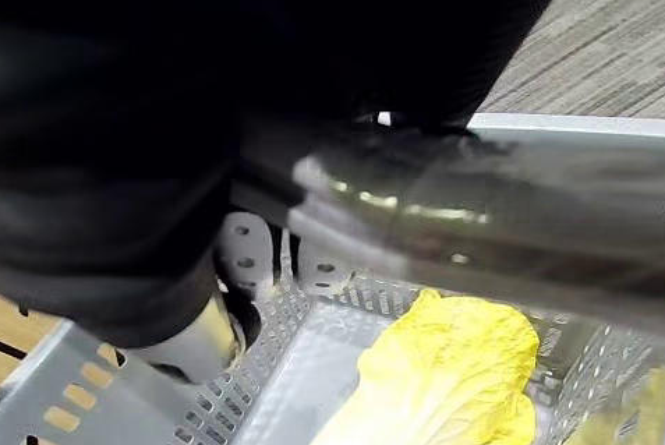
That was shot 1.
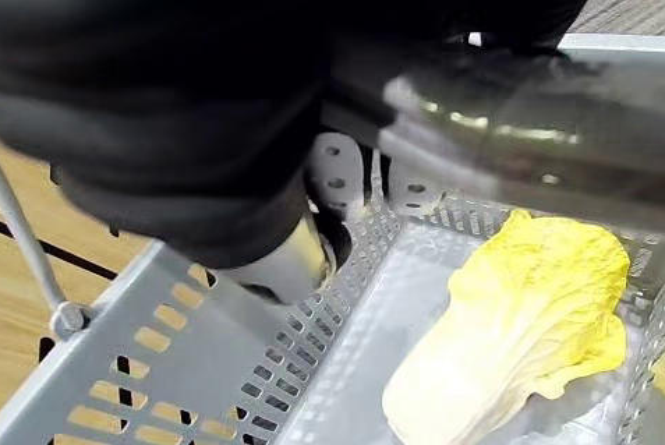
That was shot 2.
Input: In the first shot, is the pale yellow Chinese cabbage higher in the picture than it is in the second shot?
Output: no
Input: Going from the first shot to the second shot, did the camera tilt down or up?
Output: down
